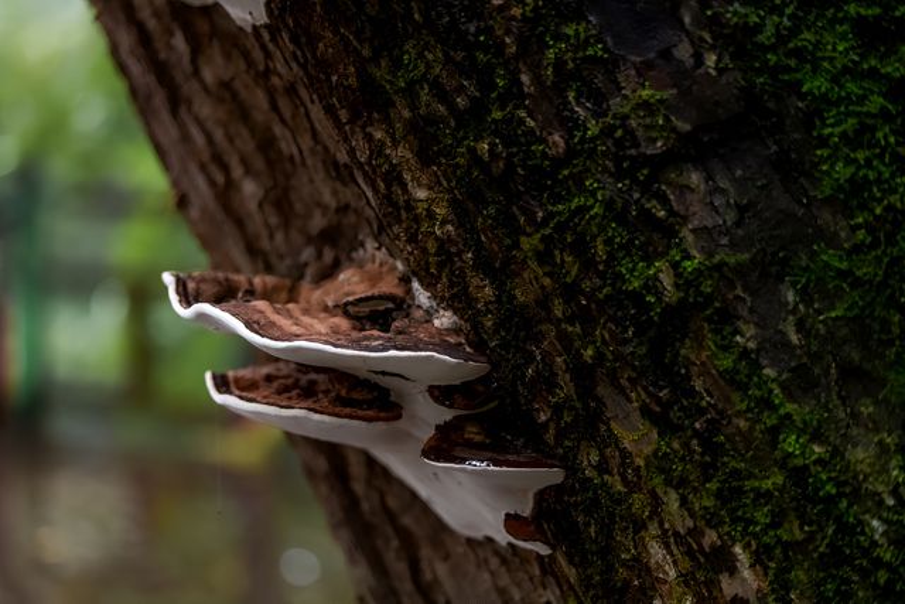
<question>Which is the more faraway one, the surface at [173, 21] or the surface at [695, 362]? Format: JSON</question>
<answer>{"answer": "surface at [173, 21]"}</answer>
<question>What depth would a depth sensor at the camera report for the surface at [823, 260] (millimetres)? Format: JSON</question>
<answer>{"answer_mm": 584}</answer>
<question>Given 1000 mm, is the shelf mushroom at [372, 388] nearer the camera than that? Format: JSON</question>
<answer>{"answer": true}</answer>
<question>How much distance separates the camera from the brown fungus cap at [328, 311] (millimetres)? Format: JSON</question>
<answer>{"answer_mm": 675}</answer>
